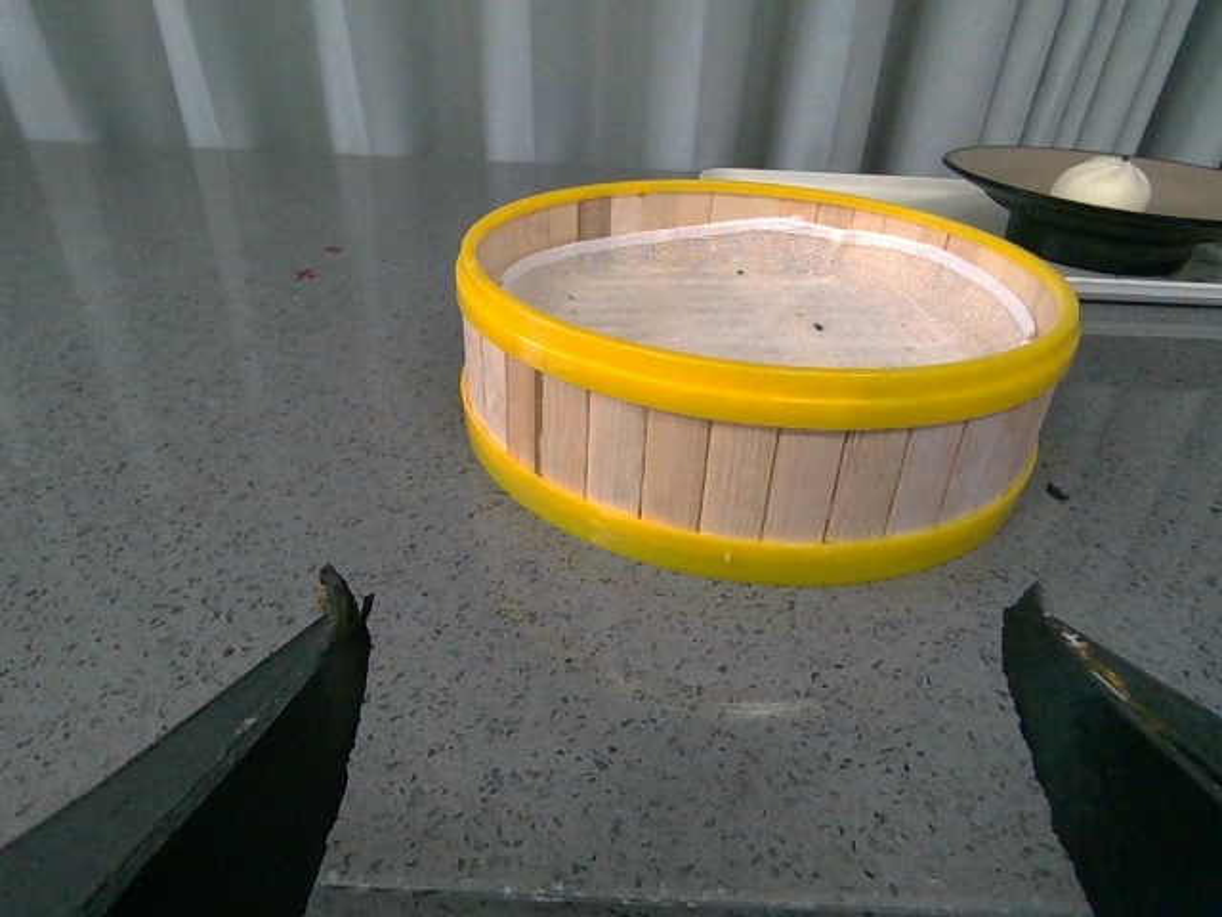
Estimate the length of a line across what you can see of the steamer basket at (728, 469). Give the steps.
True span ~ 18.1 cm
Edges: (464, 346), (1042, 418)
Span in pixels = sqrt((1042 - 464)**2 + (418 - 346)**2) = 582 px
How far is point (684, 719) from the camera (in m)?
0.18
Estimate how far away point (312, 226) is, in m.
0.52
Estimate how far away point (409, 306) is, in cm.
39.5
